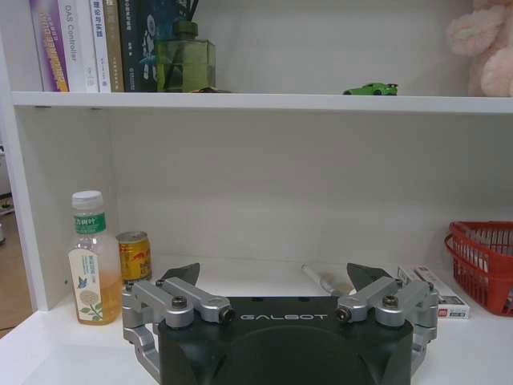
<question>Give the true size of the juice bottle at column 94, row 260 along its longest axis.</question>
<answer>approximately 0.207 m</answer>
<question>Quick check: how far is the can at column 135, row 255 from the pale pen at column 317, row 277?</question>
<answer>approximately 0.349 m</answer>
